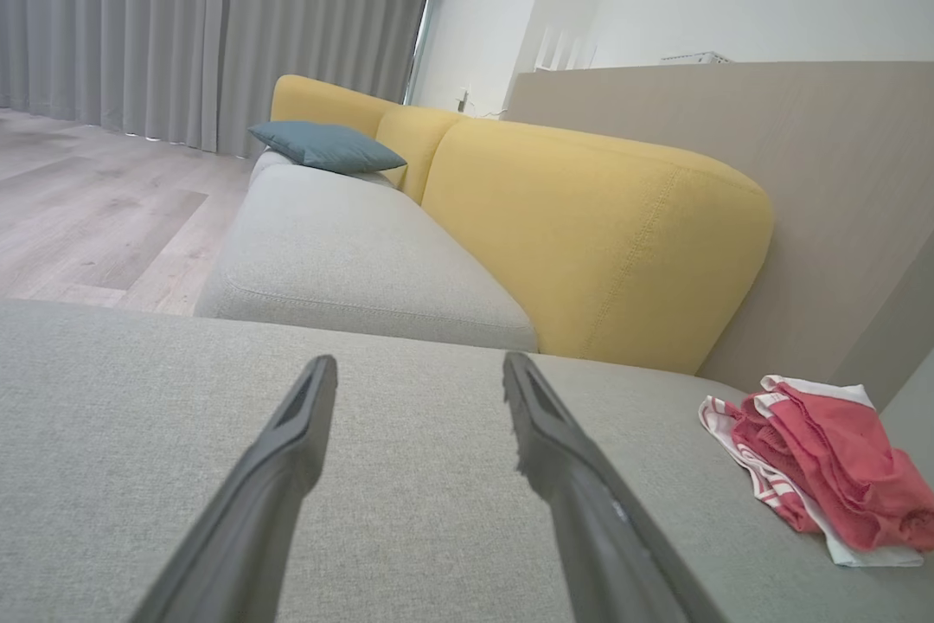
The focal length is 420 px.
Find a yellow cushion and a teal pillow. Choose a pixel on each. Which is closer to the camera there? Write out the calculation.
Yellow cushion: at (615, 228), depth ≈ 68.1 cm
Teal pillow: at (331, 148), depth ≈ 159.8 cm
Compare the depths: 68.1 < 159.8
Answer: yellow cushion
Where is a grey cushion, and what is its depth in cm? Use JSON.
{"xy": [338, 258], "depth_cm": 70.4}
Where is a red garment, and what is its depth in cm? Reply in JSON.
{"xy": [808, 422], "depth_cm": 38.2}
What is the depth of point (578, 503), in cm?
6.8
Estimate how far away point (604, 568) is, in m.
0.058
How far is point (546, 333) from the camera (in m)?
0.805
